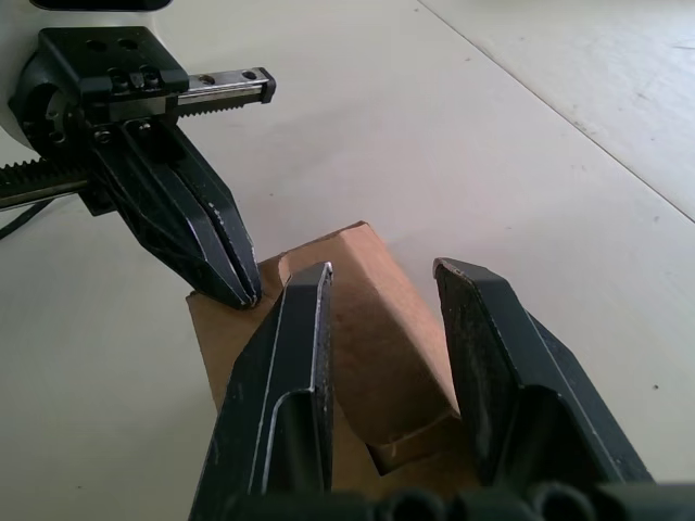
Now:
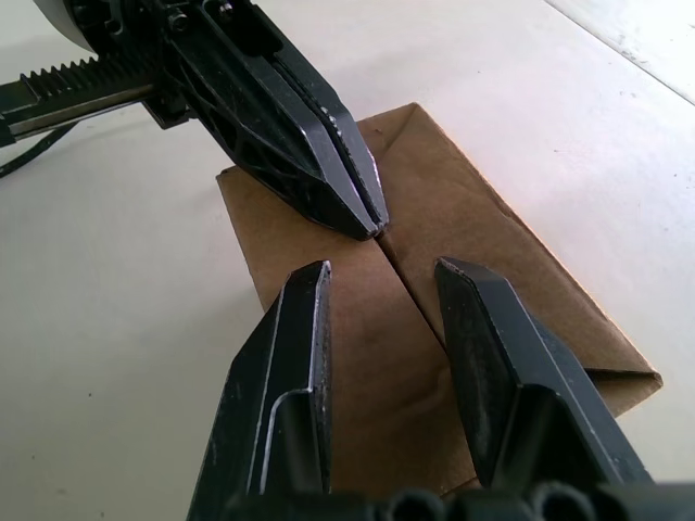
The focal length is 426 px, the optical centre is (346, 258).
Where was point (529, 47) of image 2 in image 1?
[487, 120]
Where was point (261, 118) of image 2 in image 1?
moved
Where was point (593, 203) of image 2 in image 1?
[541, 284]
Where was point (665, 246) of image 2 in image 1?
[605, 329]
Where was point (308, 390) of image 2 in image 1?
on the gripper
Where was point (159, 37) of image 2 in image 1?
moved
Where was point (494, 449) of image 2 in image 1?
on the gripper
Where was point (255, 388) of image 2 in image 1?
on the gripper
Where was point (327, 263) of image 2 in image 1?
on the gripper
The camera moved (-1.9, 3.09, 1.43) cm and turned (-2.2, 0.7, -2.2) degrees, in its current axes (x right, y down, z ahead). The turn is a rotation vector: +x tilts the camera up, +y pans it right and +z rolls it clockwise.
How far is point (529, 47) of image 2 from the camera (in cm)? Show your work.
Same point in image 1: (487, 120)
Lens distortion: small
With the camera's turn undone = (487, 120) rotated by (2.2, -0.7, 2.2) degrees = (489, 108)
Disparity in y = 108 - 47 = 61 px
Pixels from centre = 108 - 258 = -150 px
Depth = (focal length × move down - pixels from centre × move ahead) / disparity = (426 × 3.09 - (-150) × 1.43) / 61 = (1316.34 - (-214.5)) / 61 = 1530.84 / 61 = 25.1 cm
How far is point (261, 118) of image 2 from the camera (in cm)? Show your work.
Same point in image 1: it moved, so can't triangulate
Depth ≈ 10.3 cm
